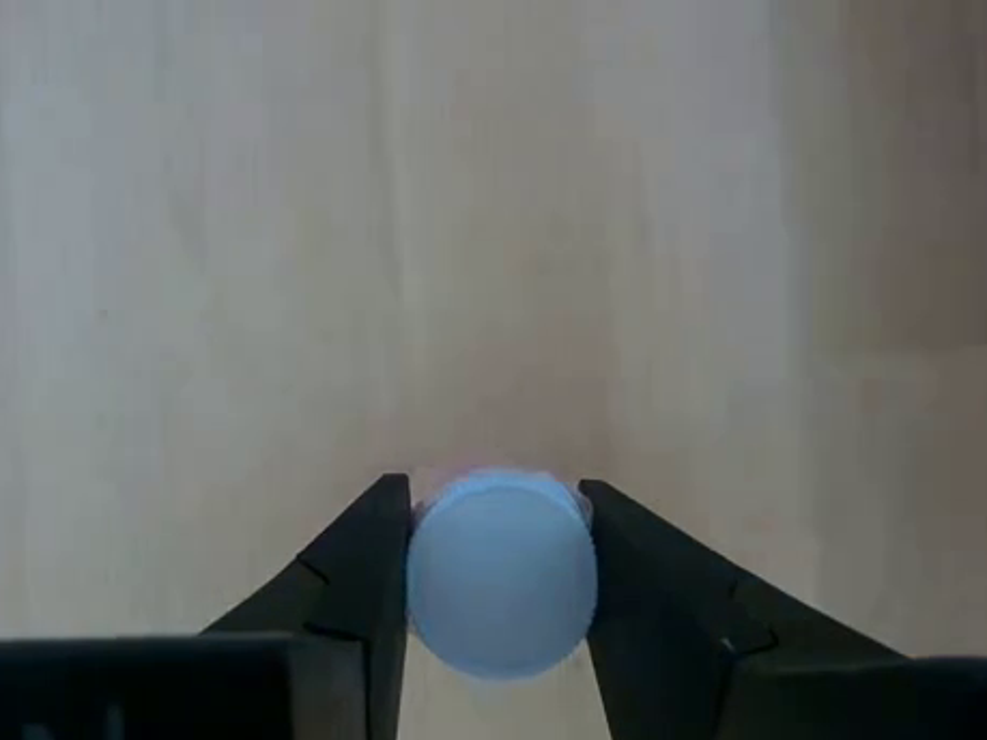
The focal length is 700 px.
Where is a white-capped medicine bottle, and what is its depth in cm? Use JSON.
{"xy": [497, 573], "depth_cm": 9.1}
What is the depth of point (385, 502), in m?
0.095
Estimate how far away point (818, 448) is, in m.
0.163
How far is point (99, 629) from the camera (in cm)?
16.3
